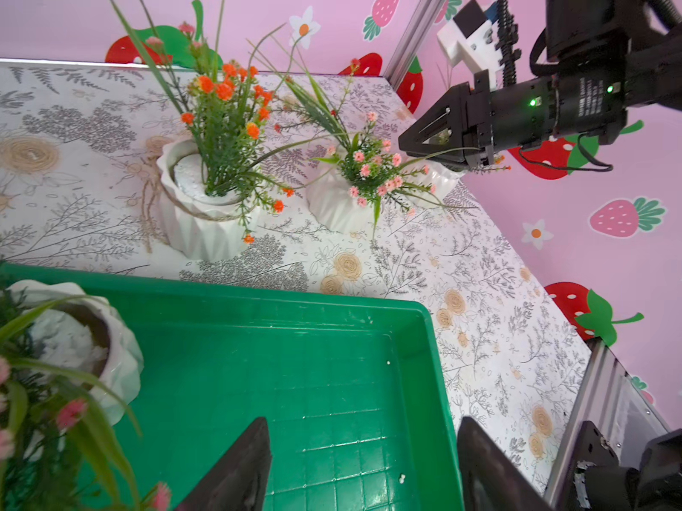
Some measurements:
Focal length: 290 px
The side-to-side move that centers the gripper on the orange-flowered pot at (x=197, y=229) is 14.9 cm to the left.
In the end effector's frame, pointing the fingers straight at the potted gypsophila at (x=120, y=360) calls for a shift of 15.1 cm to the left and 3.9 cm down.
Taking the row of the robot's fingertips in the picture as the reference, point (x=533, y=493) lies below it.
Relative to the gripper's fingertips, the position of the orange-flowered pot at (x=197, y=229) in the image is higher.
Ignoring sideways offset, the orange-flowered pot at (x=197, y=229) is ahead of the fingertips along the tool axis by 17.5 cm.
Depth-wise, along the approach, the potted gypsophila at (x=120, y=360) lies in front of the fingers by 6.9 cm.
